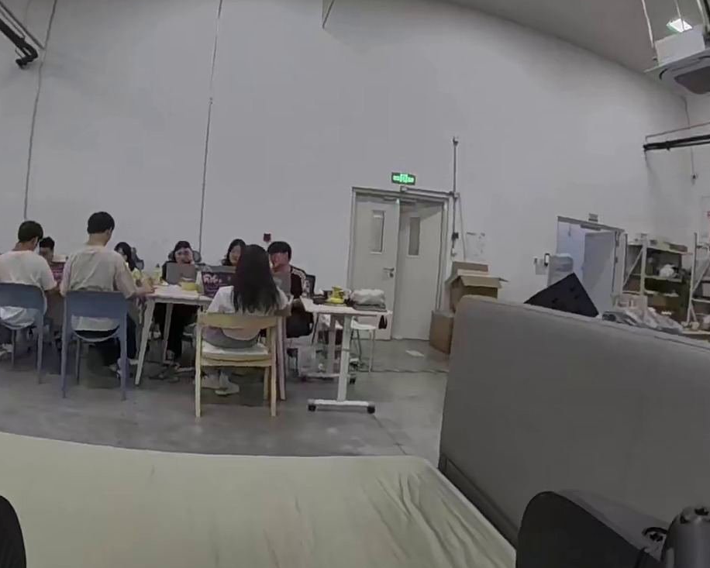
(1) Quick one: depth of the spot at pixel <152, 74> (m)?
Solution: 5.31 m.
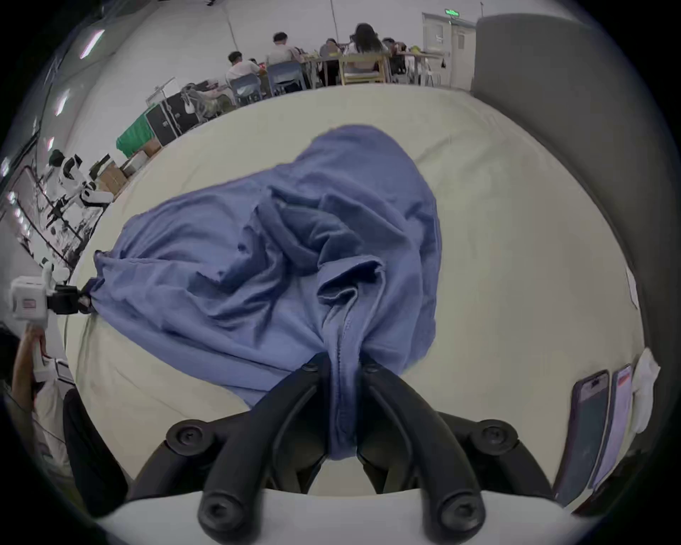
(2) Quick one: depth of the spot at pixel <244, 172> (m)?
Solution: 0.31 m.
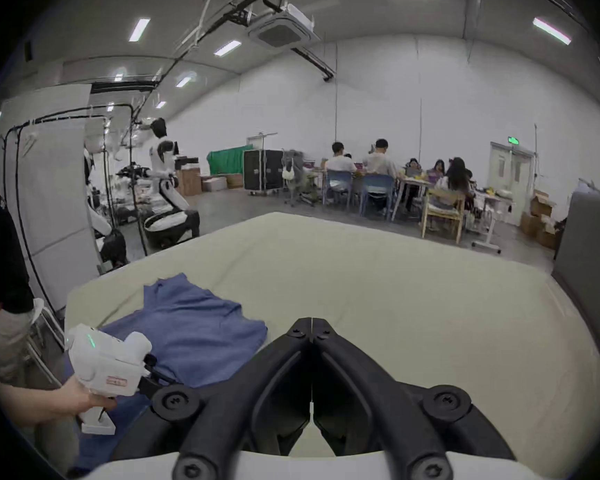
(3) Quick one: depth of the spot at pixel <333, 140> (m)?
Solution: 5.75 m.
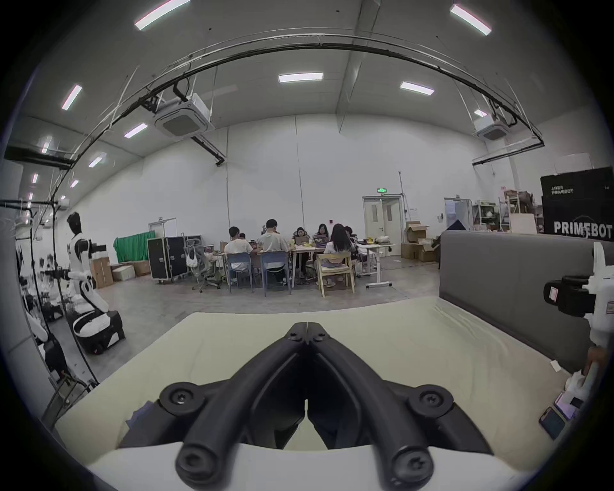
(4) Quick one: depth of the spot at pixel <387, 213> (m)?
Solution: 6.14 m.
